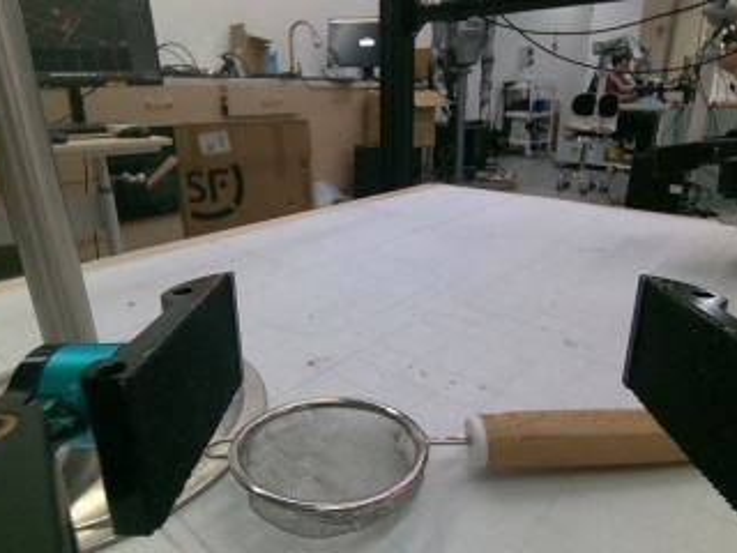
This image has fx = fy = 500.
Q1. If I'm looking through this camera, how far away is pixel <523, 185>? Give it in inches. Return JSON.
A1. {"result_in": 158.2}

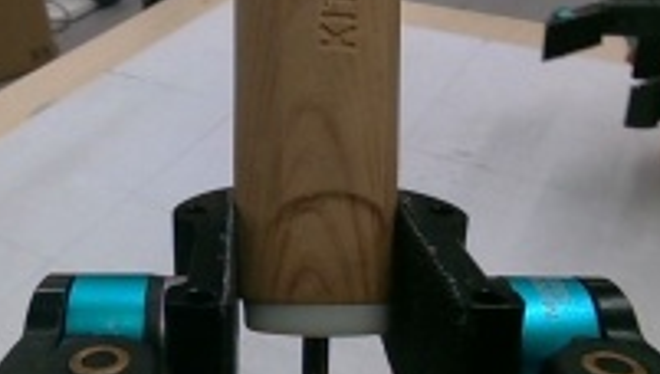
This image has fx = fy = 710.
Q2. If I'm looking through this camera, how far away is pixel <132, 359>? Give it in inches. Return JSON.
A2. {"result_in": 2.5}

